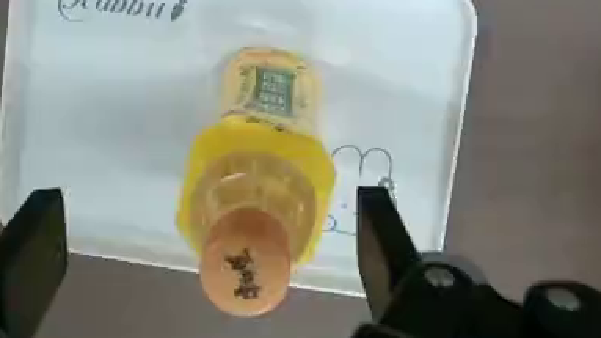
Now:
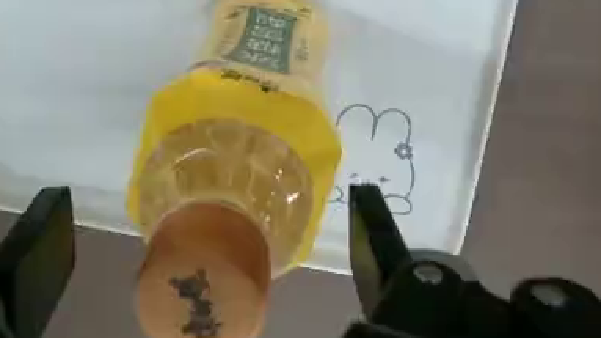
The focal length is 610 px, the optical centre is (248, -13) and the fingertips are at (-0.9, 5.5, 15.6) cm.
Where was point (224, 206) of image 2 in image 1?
[257, 208]
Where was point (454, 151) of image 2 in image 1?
[429, 181]
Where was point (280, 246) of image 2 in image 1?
[294, 245]
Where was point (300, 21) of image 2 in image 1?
[298, 76]
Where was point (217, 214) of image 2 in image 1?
[253, 213]
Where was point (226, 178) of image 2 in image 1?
[254, 194]
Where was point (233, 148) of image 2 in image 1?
[257, 173]
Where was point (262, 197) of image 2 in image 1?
[281, 206]
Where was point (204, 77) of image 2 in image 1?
[234, 122]
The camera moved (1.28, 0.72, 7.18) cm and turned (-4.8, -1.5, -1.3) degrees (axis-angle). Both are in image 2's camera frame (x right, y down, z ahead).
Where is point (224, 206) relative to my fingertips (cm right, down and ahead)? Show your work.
Match in image 1: (257, 208)
Lens distortion: small
Corrected for the turn = (257, 208) rotated by (4.8, 1.5, 1.3) degrees = (268, 152)
Shift in y = 152 - 206 = -54 px
Pixels from centre = 152 - (-13) = 165 px
Depth = (focal length * move down - pixels from centre * move ahead) / shift = (610 * 0.72 - 165 * 7.18) / (-54) = (439.2 - 1184.7) / (-54) = -745.5 / (-54) = 13.8 cm
Right of the camera = (x - centre x) * depth / focal length = (224 - 248) * 13.8 / 610 = -0.5 cm
Down from the camera = (y - centre y) * depth / focal length = (206 - (-13)) * 13.8 / 610 = 5.0 cm
Offset = (right, down, depth) - fingertips = (-0.5, 5.0, 13.8) - (-0.9, 5.5, 15.6) = (0.4, -0.5, -1.8) cm
Is that point where the fingertips would close? yes
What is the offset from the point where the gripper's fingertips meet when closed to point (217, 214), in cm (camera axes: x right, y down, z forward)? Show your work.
Match in image 1: (253, 213)
Lens distortion: small
Corrected for the turn = (253, 213) rotated by (4.8, 1.5, 1.3) degrees = (264, 157)
Shift in y = 157 - 214 = -57 px
Pixels from centre = 157 - (-13) = 170 px
Depth = (focal length * move down - pixels from centre * move ahead) / shift = (610 * 0.72 - 170 * 7.18) / (-57) = (439.2 - 1220.6) / (-57) = -781.4 / (-57) = 13.7 cm
Right of the camera = (x - centre x) * depth / focal length = (217 - 248) * 13.7 / 610 = -0.7 cm
Down from the camera = (y - centre y) * depth / focal length = (214 - (-13)) * 13.7 / 610 = 5.1 cm
Offset = (right, down, depth) - fingertips = (-0.7, 5.1, 13.7) - (-0.9, 5.5, 15.6) = (0.2, -0.4, -1.9) cm
Is that point where the fingertips would close? yes
